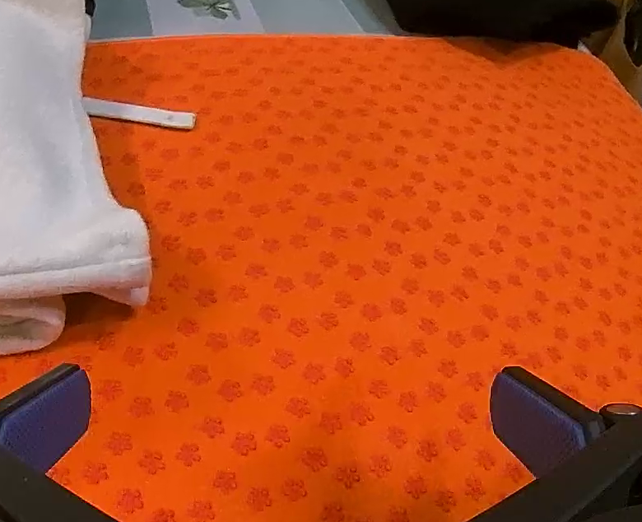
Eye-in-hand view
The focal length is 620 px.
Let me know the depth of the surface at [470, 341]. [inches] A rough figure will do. The depth is 14 inches.
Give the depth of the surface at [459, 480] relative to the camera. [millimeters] It's 301 millimeters away.
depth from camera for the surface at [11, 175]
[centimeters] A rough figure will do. Its depth is about 28 centimeters.
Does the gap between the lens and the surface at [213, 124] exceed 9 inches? yes
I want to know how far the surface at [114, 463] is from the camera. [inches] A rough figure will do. Approximately 10 inches.
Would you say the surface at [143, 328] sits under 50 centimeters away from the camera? yes
